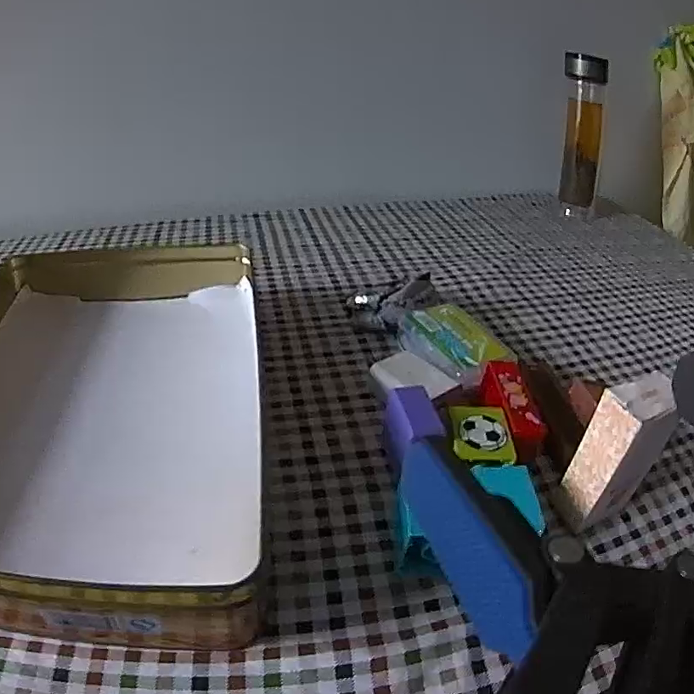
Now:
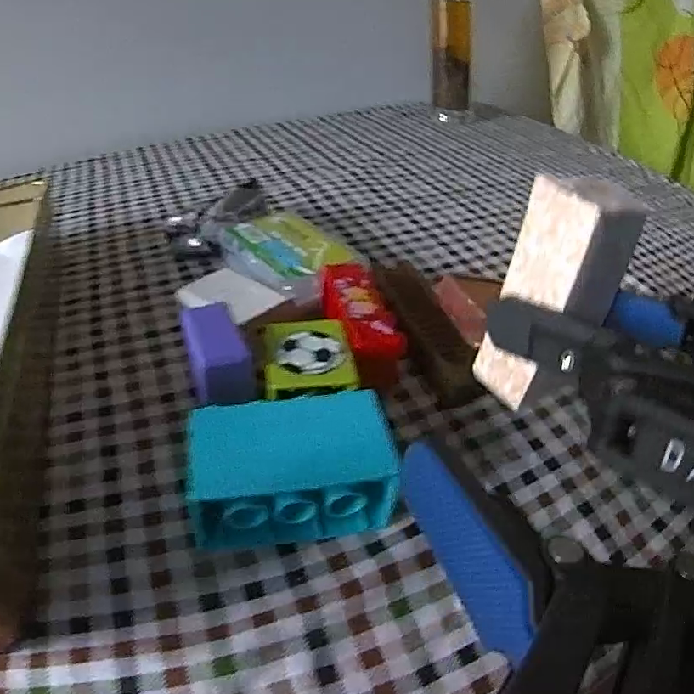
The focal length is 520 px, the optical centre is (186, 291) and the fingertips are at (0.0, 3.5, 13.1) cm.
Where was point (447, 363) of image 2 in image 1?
[569, 448]
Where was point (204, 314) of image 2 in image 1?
[407, 394]
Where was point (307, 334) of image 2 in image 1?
[480, 417]
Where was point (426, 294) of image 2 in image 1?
[558, 391]
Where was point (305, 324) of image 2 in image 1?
[478, 410]
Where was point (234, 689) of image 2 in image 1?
[418, 674]
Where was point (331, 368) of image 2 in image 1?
[499, 446]
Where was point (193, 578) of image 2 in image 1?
[389, 595]
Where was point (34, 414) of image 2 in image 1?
[265, 459]
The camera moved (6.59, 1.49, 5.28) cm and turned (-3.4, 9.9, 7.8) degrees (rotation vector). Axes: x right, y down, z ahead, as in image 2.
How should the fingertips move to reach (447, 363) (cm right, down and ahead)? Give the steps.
Match in image 1: (569, 448)
Lens distortion: too large to triangulate
Depth by eye ≈ 19.1 cm
Right of the camera ≈ 10.6 cm
Down from the camera ≈ 3.0 cm
From the fingertips = (right, down, depth) - fingertips = (10.6, 3.0, 19.1) - (0.0, 3.5, 13.1) = (10.6, -0.5, 6.0) cm
If I closed now, would that point be between the fingertips? no
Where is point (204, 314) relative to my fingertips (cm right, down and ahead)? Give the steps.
Match in image 1: (407, 394)
Lens distortion: too large to triangulate
Depth by eye ≈ 20.2 cm
Right of the camera = (x - centre x) · depth / focal length = (204 - 186) · 20.2 / 520 = 0.7 cm
Down from the camera = (y - centre y) · depth / focal length = (314 - 291) · 20.2 / 520 = 0.9 cm
From the fingertips = (right, down, depth) - fingertips = (0.7, 0.9, 20.2) - (0.0, 3.5, 13.1) = (0.7, -2.6, 7.1) cm
If I closed now, would that point be between the fingertips? no
